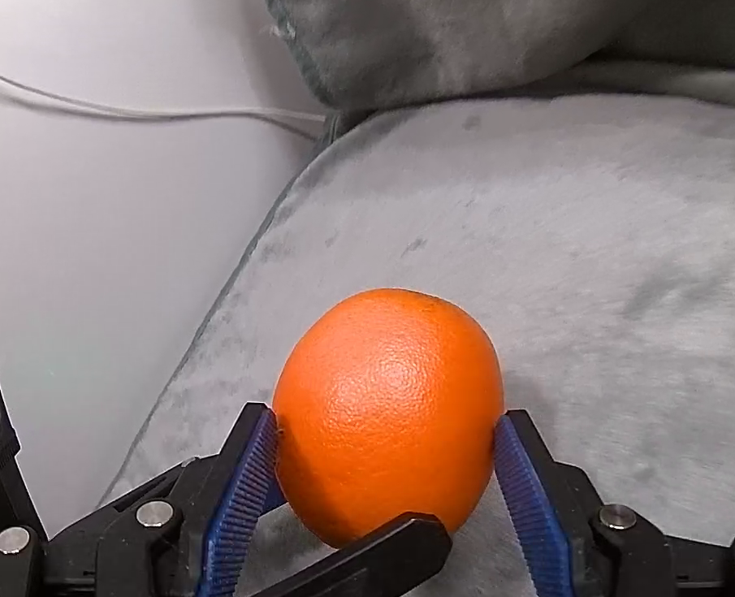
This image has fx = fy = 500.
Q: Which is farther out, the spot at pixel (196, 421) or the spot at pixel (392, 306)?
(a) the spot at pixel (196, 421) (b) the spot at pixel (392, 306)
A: a
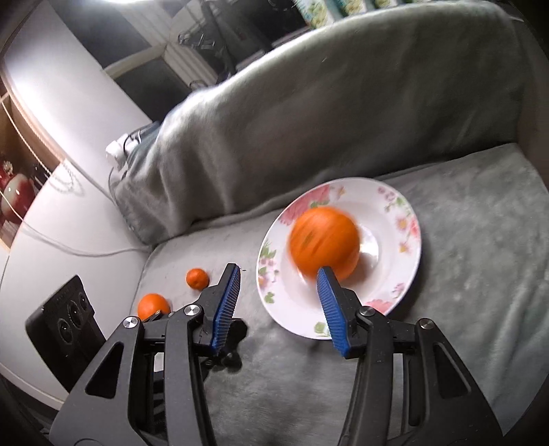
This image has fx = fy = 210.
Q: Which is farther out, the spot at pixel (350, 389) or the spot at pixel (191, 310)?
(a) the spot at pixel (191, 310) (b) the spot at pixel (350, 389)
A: b
